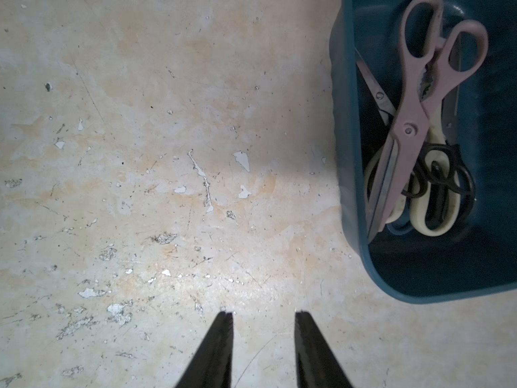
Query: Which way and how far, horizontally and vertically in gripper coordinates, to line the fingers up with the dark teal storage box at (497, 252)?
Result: To line the gripper up with the dark teal storage box at (497, 252) in its own frame, it should move 20.6 cm to the right and 4.0 cm down.
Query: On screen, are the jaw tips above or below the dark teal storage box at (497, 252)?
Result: In the picture, the jaw tips are below the dark teal storage box at (497, 252).
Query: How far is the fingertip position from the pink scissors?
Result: From the end effector fingertips to the pink scissors it is 17.3 cm.
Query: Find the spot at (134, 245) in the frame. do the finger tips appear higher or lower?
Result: In the frame, the finger tips appear lower than the spot at (134, 245).
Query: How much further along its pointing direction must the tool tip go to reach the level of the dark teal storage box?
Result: The fingertips would draw level with the dark teal storage box after a forward move of 9.4 cm.
